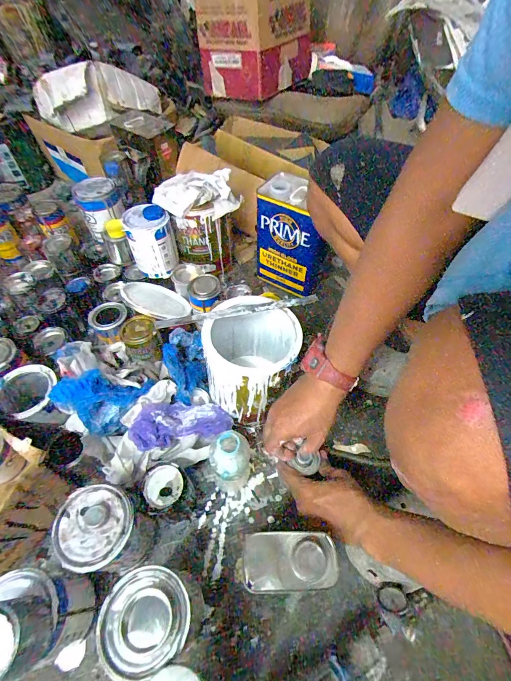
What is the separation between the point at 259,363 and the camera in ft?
2.461

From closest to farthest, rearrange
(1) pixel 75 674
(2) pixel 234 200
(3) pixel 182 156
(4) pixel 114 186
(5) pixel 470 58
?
(5) pixel 470 58, (1) pixel 75 674, (2) pixel 234 200, (4) pixel 114 186, (3) pixel 182 156

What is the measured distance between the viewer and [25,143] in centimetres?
104.7

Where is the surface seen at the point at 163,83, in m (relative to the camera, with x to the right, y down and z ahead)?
(-0.330, -0.920, 1.167)

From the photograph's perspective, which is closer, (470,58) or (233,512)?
(470,58)

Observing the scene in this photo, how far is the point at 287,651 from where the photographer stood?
44.9cm

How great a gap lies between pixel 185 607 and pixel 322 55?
1543 mm

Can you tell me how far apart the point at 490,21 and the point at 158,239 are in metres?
0.633

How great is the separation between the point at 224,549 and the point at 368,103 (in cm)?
134.6

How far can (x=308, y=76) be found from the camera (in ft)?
3.687

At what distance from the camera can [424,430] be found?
0.607 ft

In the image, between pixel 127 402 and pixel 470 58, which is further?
pixel 127 402

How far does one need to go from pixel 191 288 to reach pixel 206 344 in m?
0.201

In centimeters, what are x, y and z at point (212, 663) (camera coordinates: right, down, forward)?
(-5.7, 43.4, 43.9)

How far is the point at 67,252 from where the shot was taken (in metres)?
0.802

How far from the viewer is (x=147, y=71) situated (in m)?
1.078

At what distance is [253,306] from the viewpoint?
56.5cm

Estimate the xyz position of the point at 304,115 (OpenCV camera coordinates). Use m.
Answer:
(0.164, -0.746, 1.081)

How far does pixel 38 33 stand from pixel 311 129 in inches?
39.06

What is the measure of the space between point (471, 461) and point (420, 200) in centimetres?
23.3

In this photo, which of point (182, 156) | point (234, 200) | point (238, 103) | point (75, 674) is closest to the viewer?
point (75, 674)

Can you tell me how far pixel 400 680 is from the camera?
17.45 inches

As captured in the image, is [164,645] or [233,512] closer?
[164,645]
